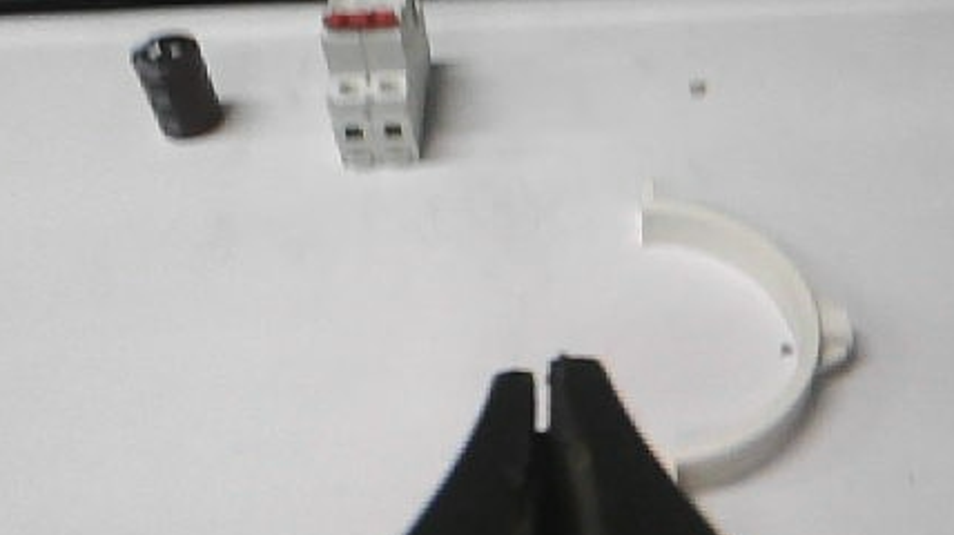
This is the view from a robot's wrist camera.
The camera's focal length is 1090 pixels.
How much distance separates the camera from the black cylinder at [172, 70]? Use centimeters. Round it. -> roughly 49 centimeters
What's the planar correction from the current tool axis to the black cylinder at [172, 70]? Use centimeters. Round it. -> left 17 centimeters / down 7 centimeters
